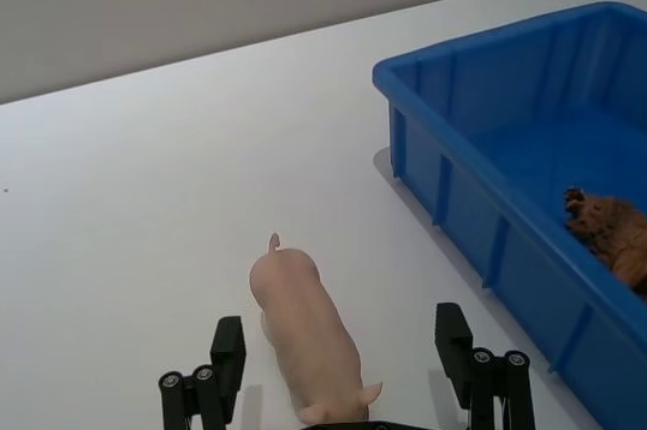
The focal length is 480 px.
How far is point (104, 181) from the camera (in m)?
0.305
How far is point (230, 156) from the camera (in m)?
0.319
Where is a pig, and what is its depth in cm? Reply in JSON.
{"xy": [318, 356], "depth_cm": 15.3}
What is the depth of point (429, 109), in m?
0.219
